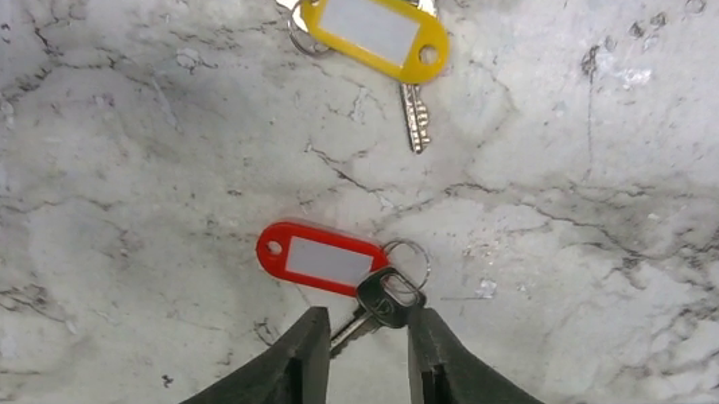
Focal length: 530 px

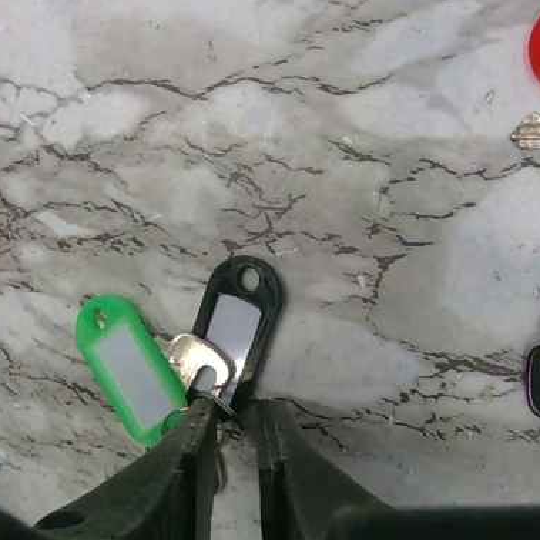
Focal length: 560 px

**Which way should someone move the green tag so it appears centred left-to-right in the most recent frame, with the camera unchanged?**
right

